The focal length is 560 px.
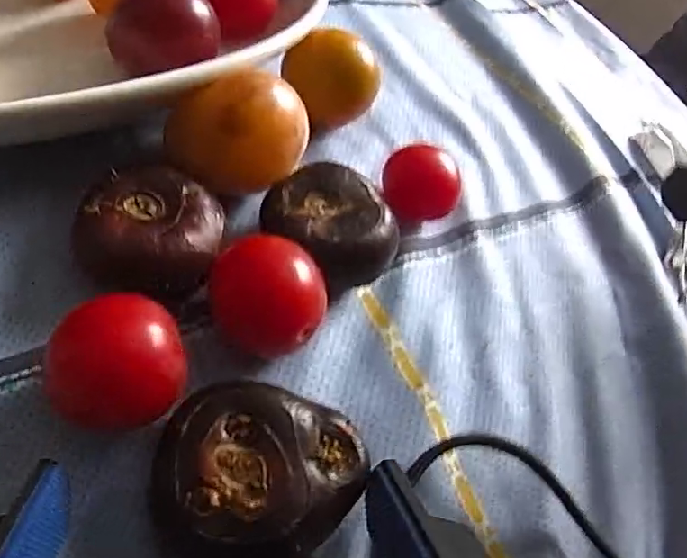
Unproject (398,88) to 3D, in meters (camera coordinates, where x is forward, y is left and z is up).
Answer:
(0.245, -0.028, 0.087)

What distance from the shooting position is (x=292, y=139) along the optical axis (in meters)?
0.158

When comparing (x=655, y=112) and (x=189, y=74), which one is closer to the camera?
(x=189, y=74)

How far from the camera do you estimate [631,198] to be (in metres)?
0.253

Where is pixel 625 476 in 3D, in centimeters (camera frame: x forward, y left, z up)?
(16.0, -9.7, -6.1)

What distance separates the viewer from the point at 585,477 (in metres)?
0.154

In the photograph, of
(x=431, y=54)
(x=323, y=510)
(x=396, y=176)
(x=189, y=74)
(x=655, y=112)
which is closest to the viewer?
(x=323, y=510)

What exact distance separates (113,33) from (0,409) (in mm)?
126

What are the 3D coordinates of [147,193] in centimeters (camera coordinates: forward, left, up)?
(14.1, 5.2, 2.4)

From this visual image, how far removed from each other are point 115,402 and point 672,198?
0.169 metres

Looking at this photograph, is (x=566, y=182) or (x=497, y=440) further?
(x=566, y=182)

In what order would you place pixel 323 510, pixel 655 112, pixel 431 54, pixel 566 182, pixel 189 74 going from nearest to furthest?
pixel 323 510 < pixel 189 74 < pixel 566 182 < pixel 431 54 < pixel 655 112

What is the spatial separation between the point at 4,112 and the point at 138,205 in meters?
0.044

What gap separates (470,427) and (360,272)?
0.054 m

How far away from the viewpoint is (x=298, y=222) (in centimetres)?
15.0

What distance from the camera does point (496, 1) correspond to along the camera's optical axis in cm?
37.4

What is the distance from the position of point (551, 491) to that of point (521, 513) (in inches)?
0.53

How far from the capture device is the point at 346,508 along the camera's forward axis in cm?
11.1

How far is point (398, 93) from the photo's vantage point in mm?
243

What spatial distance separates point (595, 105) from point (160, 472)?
329mm

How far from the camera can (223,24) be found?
19.7 centimetres

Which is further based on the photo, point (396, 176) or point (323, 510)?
point (396, 176)

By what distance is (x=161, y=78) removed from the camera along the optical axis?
0.138 m
